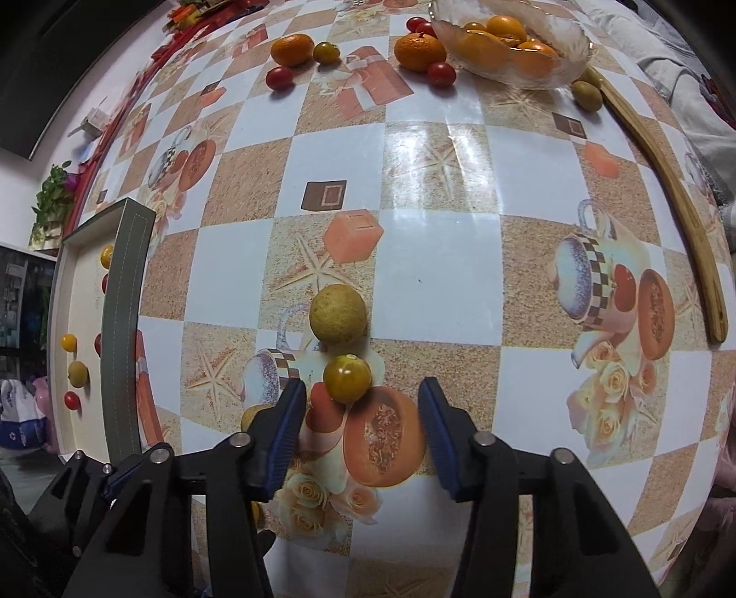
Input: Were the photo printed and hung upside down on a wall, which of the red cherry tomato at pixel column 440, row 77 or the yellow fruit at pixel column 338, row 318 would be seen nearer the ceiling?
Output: the yellow fruit
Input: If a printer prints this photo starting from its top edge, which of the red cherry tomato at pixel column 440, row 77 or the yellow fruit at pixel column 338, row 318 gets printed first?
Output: the red cherry tomato
